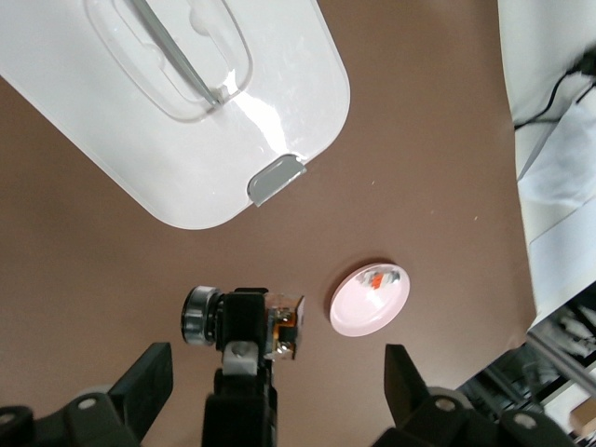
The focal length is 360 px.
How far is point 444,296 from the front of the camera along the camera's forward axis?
85.3cm

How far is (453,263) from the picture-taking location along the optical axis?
80.4cm

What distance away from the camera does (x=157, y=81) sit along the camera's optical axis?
29.4cm

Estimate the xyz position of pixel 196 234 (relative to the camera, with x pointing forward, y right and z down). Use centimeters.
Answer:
(54.2, -15.8, 1.0)

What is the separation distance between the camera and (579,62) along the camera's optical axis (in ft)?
2.186

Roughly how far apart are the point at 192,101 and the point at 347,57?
27.6 centimetres

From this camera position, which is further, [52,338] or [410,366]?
[52,338]

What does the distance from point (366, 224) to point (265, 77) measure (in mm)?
389

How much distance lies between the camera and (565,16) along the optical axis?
60.4cm

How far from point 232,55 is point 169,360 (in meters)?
0.253

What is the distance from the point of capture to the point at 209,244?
0.558m

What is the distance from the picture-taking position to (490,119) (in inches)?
25.43

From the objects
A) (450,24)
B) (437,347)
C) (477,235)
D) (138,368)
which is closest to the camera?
(138,368)

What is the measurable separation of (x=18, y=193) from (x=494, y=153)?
30.16 inches

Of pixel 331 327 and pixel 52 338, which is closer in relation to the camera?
pixel 52 338

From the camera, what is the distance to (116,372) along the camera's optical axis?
609 millimetres

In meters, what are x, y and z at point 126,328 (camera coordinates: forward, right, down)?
(0.575, -0.280, 0.161)

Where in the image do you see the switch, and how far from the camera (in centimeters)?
(284, 328), 20.4 centimeters
